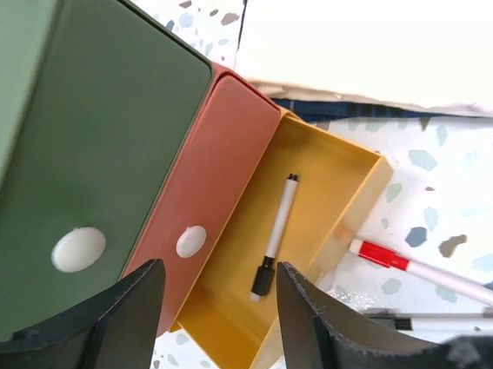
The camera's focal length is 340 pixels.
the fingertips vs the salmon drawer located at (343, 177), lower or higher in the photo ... lower
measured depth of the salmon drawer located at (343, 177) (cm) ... 26
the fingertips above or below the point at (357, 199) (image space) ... below
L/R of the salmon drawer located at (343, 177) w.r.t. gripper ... right
